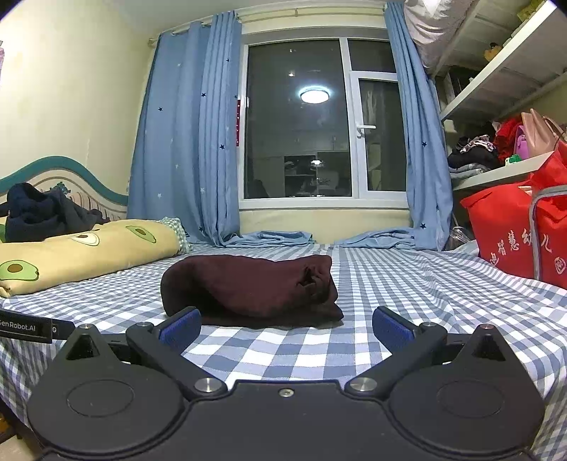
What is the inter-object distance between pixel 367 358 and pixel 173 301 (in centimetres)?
28.7

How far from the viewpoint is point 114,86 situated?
1488 millimetres

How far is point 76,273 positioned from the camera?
0.587 meters

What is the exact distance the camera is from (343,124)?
1.789 meters

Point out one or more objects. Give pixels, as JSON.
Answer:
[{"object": "red bag", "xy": [517, 234]}]

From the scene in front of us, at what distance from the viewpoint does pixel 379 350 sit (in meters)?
0.275

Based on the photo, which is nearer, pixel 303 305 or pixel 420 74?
pixel 303 305

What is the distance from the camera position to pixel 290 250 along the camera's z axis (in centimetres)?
138.2

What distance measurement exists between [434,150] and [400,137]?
44.0cm

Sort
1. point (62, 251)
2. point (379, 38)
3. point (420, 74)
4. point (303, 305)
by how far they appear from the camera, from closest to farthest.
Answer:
point (303, 305)
point (62, 251)
point (420, 74)
point (379, 38)

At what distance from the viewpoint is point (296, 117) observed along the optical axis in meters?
1.848

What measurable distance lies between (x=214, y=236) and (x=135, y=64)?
5.823ft

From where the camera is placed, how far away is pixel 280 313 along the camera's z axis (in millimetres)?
350

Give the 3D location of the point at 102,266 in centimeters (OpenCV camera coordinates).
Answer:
(-60.0, 7.2, 70.7)

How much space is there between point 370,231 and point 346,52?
1.485 meters

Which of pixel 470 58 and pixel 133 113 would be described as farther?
pixel 133 113

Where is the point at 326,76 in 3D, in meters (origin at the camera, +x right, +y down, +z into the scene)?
(0.313, -1.330, 1.772)

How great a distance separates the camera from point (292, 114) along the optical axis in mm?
1849
